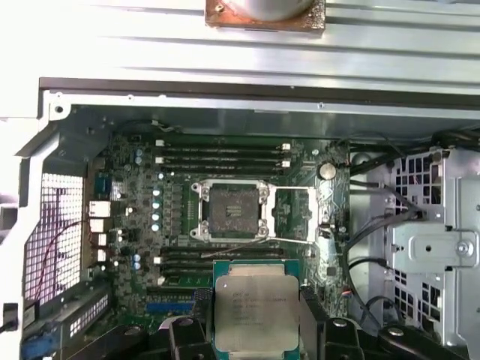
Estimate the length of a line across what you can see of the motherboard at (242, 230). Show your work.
Actual span ≈ 30.2 cm
Edge pixels: (90, 232), (348, 229)
Apparent span = √((348 − 90)² + (232 − 229)²) = 258 px
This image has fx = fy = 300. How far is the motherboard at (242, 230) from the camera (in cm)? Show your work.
Distance from the camera = focal length × actual span / apparent span = 300 × 30.2 / 258 = 35.1 cm
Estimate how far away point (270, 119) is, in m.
0.264
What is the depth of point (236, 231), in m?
0.359
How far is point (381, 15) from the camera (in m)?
0.402
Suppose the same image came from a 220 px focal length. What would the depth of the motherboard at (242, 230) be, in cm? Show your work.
Distance from the camera = focal length × actual span / apparent span = 220 × 30.2 / 258 = 25.8 cm
